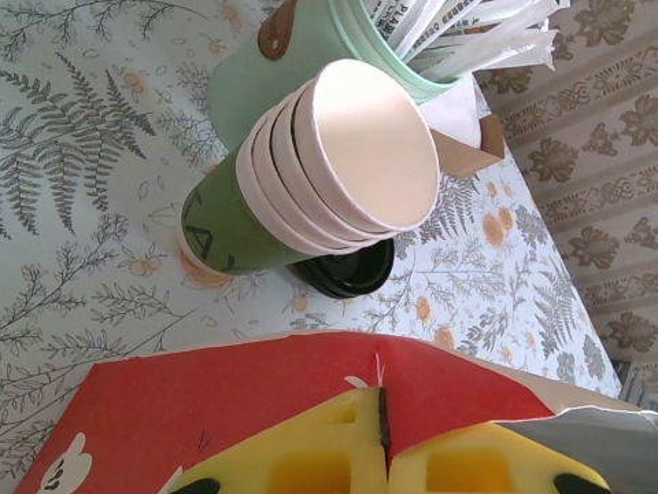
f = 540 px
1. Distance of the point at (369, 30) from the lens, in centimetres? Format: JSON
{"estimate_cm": 28.1}
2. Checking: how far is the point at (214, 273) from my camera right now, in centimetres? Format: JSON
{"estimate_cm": 35.6}
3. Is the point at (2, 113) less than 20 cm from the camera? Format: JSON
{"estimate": false}
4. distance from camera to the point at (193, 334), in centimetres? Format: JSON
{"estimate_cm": 33.9}
